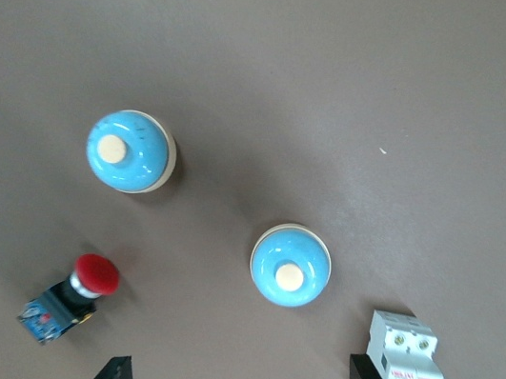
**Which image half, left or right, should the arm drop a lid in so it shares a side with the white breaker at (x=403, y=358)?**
right

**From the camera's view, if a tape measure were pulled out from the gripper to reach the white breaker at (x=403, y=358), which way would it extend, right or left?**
right

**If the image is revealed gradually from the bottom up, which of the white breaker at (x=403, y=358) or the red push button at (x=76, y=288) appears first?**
the white breaker

